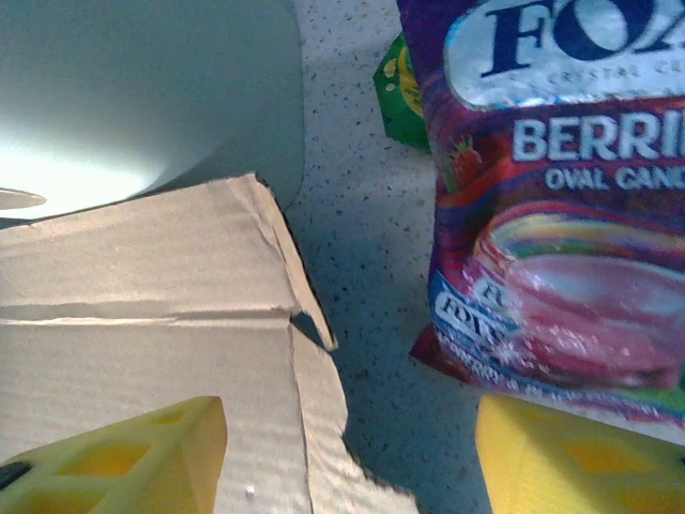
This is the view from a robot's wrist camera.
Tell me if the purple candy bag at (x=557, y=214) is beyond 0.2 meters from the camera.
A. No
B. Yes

A

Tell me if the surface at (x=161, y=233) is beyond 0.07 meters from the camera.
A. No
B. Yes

B

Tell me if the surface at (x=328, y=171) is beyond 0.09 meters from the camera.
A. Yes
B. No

A

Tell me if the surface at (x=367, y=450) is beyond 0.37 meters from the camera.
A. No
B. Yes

A

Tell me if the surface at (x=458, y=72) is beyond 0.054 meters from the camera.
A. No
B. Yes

B

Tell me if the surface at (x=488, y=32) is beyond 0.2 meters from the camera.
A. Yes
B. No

B

